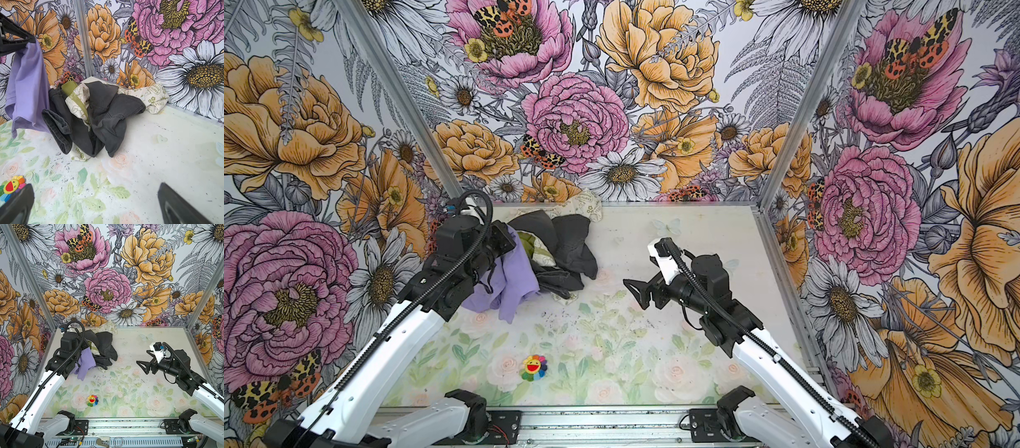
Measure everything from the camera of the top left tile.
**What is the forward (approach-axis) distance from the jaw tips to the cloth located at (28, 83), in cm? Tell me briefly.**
Looks like 23.1 centimeters.

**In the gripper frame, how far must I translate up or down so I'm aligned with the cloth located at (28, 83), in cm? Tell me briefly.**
Target offset 2.6 centimeters up.

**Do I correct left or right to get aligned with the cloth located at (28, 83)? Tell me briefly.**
Hmm, left.

